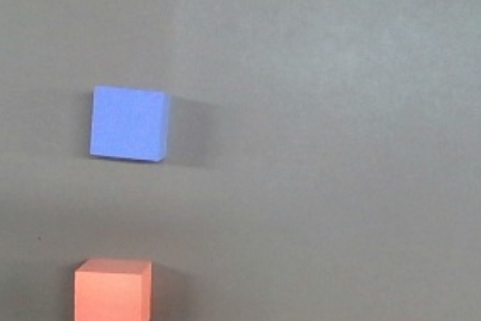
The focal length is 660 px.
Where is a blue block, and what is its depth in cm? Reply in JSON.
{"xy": [128, 116], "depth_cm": 57.6}
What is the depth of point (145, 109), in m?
0.575
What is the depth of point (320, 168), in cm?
64.2
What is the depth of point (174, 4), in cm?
61.2
